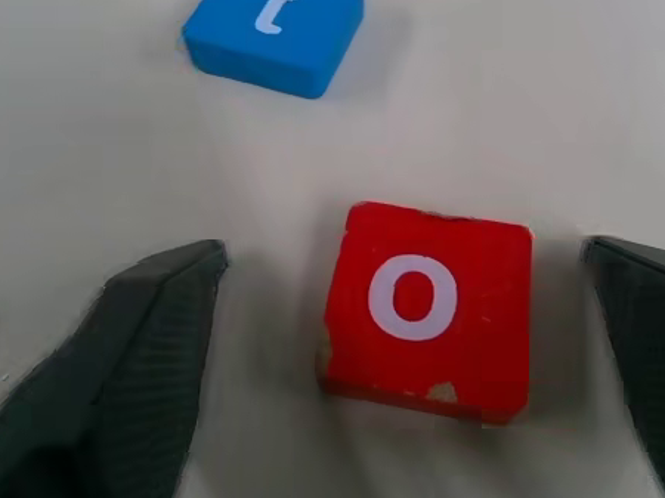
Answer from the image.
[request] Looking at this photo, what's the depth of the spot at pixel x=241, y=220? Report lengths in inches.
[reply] 4.4 in
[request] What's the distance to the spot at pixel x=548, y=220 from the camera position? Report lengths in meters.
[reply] 0.109 m
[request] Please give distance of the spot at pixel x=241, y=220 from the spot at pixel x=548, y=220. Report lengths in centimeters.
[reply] 5.9 cm
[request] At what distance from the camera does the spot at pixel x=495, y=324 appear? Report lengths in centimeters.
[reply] 9.0 cm
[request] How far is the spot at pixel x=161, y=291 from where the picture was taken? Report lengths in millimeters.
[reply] 76 mm
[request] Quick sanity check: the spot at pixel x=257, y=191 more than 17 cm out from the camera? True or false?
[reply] false
